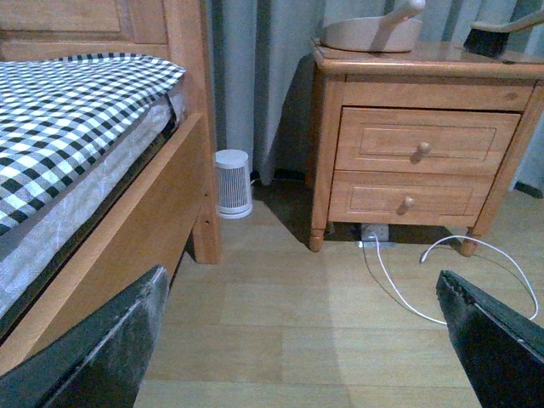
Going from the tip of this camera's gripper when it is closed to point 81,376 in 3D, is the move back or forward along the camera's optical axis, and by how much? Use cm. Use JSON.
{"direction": "back", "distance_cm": 3.8}

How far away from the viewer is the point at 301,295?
0.806 meters

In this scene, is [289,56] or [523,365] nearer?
[523,365]

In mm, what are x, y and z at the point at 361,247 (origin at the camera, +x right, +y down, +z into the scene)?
(253, 111, 955)

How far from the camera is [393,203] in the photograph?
842 mm

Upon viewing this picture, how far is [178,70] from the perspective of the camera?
610 mm

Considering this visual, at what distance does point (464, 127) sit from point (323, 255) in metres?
0.457

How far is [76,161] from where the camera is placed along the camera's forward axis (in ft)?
1.002

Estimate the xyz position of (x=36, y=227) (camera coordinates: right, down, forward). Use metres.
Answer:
(-0.191, 0.015, 0.272)

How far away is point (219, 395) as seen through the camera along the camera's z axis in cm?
60.0

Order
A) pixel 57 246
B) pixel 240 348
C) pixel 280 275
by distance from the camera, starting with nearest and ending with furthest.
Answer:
1. pixel 57 246
2. pixel 240 348
3. pixel 280 275

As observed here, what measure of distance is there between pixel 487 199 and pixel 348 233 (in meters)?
0.368

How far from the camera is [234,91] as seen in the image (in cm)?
101.5

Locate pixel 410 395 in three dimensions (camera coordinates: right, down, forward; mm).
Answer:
(249, 336, 602)

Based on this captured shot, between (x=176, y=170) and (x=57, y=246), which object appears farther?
(x=176, y=170)

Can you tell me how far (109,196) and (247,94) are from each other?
0.742m

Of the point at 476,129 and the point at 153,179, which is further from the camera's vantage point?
the point at 476,129

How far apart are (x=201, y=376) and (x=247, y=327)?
0.451 ft

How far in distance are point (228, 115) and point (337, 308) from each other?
660 millimetres

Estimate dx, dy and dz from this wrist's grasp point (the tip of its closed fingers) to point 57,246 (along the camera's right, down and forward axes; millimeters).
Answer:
(-196, 12, 191)

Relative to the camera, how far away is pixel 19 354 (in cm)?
22.1

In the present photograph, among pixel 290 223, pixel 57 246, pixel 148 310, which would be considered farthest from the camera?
pixel 290 223

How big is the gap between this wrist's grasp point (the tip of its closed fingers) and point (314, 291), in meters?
0.742

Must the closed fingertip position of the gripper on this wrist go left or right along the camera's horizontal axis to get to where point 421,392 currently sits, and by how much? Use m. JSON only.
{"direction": "right", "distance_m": 0.261}

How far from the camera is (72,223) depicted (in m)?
0.314

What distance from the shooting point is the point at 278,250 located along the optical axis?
0.948 m

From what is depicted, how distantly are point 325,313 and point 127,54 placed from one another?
649 mm
